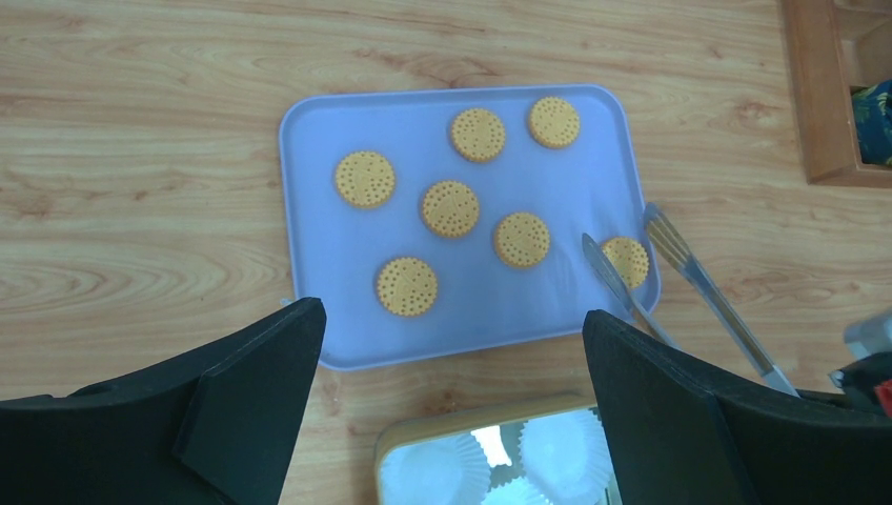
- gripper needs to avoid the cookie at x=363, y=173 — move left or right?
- Right.
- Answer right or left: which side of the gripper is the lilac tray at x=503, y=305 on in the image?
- Right.
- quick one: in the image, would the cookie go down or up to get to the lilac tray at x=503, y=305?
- Down.
